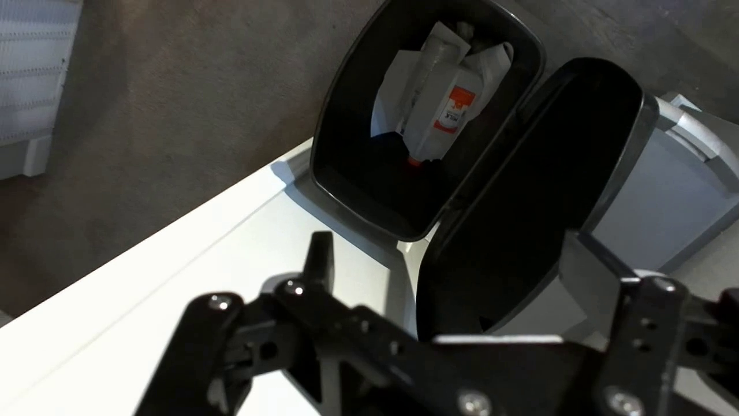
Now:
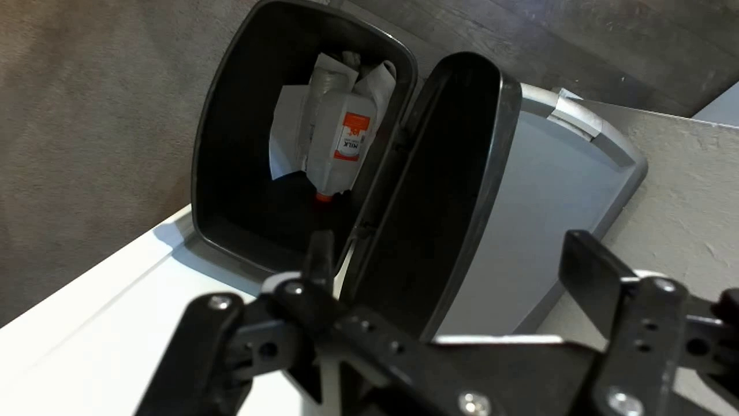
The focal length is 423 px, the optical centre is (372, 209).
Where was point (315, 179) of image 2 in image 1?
[410, 144]
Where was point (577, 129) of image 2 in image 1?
[694, 148]
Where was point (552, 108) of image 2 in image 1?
[673, 124]
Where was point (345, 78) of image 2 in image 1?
[457, 50]
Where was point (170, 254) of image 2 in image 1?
[283, 190]
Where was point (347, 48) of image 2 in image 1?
[462, 19]
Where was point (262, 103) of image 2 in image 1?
[380, 65]
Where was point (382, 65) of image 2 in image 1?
[501, 45]
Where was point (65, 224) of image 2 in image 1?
[178, 141]
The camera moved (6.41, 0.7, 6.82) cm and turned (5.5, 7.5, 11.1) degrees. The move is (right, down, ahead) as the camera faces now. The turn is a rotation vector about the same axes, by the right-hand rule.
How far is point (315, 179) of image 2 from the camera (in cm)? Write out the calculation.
Match in image 1: (410, 144)
Lens distortion: small
Corrected for the turn = (410, 144) rotated by (-5.5, -7.5, -11.1) degrees = (346, 184)
Parallax in x = 346 − 315 = 31 px
Pixels from centre = 346 − 372 = -26 px
Depth = (focal length × move right − pixels from centre × move ahead) / parallax = (423 × 6.41 − (-26) × 6.82) / 31 = (2711.43 − (-177.32)) / 31 = 2888.75 / 31 = 93.2 cm
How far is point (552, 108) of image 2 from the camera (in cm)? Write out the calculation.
Match in image 1: (673, 124)
Lens distortion: small
Corrected for the turn = (673, 124) rotated by (-5.5, -7.5, -11.1) degrees = (576, 124)
Parallax in x = 576 − 552 = 24 px
Pixels from centre = 576 − 372 = 204 px
Depth = (focal length × move right − pixels from centre × move ahead) / parallax = (423 × 6.41 − 204 × 6.82) / 24 = (2711.43 − 1391.28) / 24 = 1320.15 / 24 = 55.0 cm
